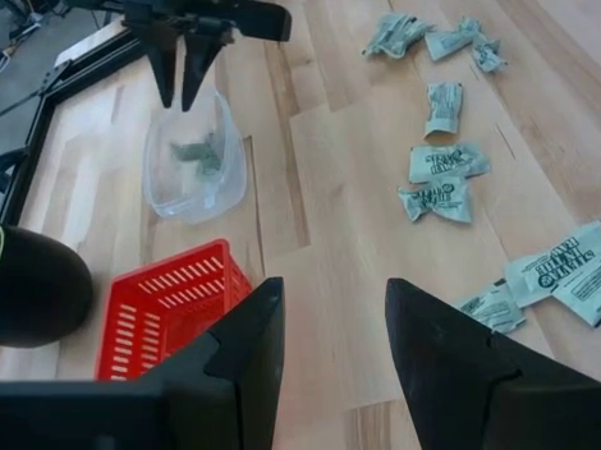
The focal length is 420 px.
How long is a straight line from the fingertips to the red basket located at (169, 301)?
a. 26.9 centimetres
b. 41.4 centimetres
a. 26.9 centimetres
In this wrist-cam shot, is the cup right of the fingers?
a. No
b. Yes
a. No
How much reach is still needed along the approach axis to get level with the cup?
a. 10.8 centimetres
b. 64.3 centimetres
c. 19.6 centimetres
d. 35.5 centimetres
c. 19.6 centimetres
